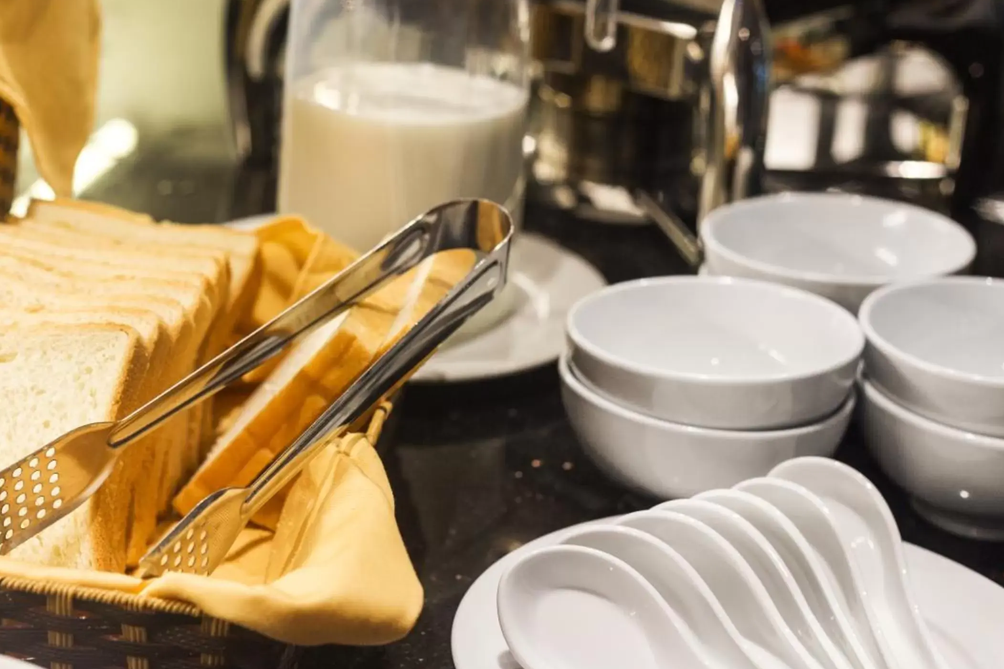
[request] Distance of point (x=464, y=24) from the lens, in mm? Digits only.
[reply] 1035
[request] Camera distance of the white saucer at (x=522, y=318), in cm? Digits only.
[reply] 103.2
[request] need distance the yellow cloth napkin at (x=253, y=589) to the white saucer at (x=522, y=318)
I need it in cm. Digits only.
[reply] 35.8
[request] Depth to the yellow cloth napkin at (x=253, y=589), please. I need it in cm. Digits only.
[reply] 69.8
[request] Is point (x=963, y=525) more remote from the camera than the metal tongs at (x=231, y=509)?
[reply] yes
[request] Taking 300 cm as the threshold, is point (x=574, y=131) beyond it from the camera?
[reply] no
